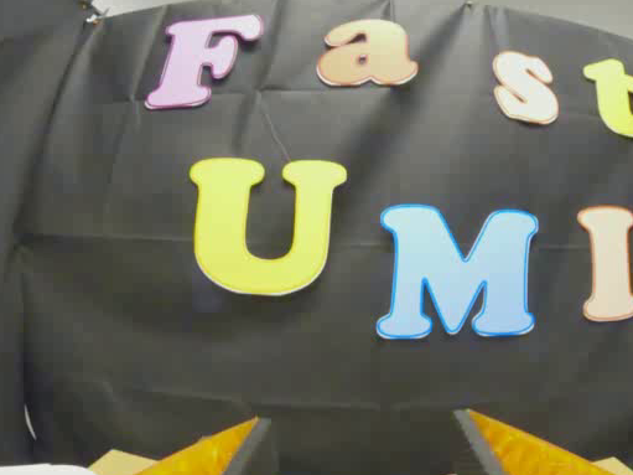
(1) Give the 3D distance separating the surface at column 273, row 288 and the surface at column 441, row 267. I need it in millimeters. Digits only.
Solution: 372
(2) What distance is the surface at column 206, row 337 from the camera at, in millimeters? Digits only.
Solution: 857
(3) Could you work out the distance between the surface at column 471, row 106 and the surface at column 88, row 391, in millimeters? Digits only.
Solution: 1279
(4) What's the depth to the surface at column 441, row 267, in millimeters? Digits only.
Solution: 812
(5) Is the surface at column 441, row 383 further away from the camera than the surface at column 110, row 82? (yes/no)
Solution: no
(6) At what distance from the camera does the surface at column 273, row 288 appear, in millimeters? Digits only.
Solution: 864
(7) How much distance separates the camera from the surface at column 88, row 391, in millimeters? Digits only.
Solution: 853
